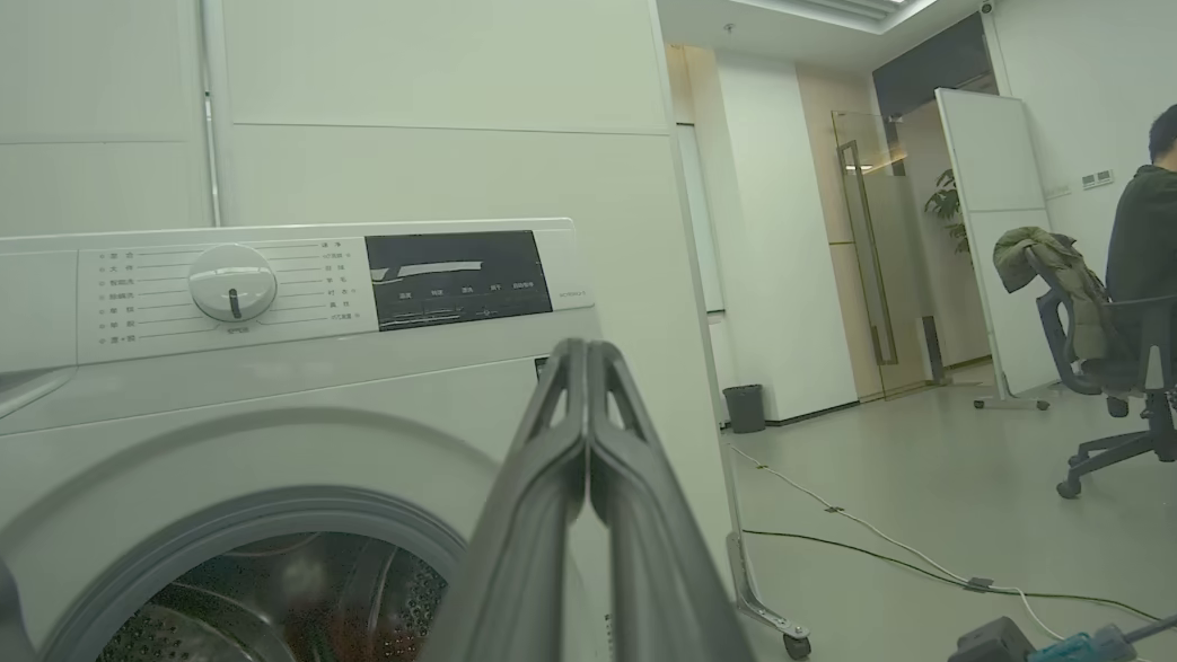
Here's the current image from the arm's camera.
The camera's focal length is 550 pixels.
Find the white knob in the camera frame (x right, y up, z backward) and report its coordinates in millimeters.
(-251, 19, -376)
